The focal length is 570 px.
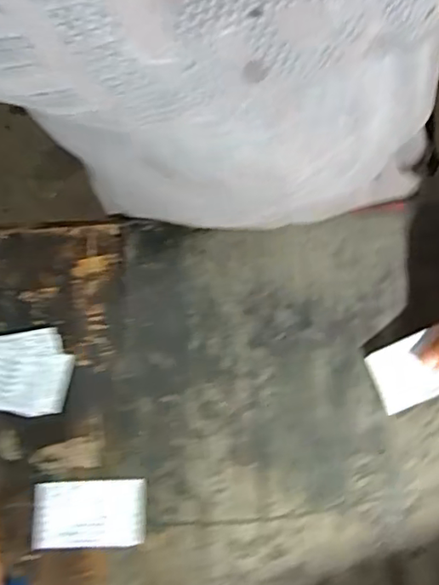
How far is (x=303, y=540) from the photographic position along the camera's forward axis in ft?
1.63

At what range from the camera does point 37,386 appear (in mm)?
544

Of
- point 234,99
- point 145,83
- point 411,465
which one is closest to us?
point 145,83

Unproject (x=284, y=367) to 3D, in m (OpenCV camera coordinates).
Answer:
(0.061, 0.068, 0.523)

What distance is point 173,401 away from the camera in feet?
1.73

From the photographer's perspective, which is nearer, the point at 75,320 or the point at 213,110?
the point at 213,110

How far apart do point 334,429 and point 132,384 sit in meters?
0.19

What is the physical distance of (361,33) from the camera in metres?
0.24

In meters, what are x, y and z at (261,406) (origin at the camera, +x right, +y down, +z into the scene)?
(0.039, 0.102, 0.519)

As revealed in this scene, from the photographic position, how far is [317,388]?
1.694 feet

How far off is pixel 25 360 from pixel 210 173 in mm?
297

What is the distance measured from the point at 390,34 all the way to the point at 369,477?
1.251 ft

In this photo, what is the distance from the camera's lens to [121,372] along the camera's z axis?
1.764ft

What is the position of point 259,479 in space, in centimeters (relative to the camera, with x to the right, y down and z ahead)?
(3.7, 16.4, 51.1)

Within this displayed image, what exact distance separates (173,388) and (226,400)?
0.160 ft

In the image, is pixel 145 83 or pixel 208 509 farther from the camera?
pixel 208 509

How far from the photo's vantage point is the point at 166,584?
50.6 centimetres

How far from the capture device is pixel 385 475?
496mm

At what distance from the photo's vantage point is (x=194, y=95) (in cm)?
25.9

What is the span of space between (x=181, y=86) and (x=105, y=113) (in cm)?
3.7

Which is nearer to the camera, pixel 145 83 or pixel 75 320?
pixel 145 83

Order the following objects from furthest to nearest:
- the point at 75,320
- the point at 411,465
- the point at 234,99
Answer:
1. the point at 75,320
2. the point at 411,465
3. the point at 234,99

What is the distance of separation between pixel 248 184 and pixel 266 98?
0.234ft
